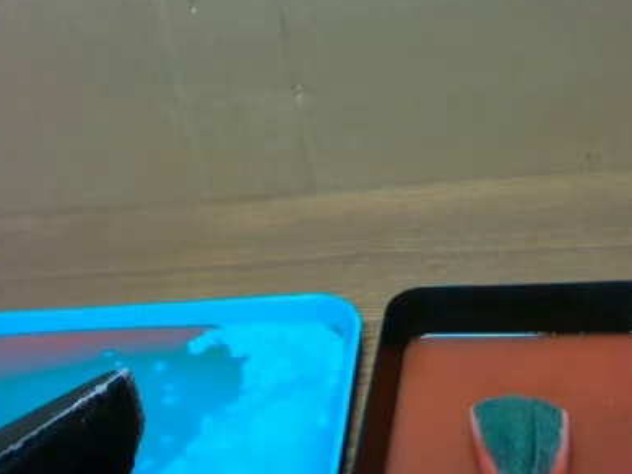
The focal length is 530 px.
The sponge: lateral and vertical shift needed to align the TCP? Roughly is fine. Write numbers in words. right three inches / down six inches
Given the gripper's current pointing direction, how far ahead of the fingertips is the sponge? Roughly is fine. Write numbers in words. five inches
